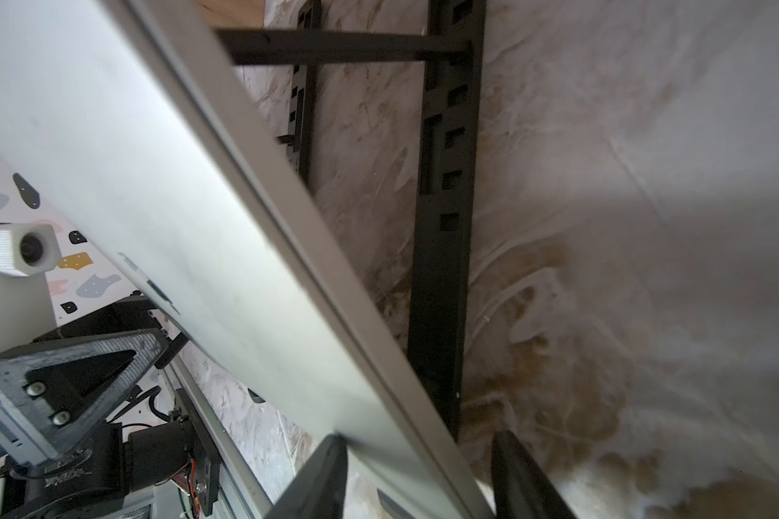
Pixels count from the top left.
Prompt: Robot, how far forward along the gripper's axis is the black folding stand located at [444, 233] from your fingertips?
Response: 6.7 cm more.

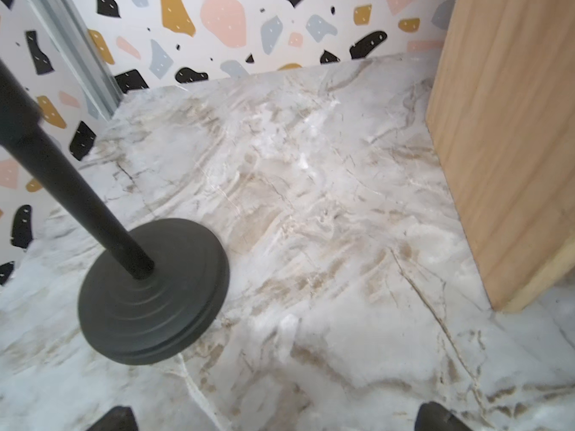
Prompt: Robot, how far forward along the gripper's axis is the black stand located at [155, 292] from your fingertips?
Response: 10.8 cm more.

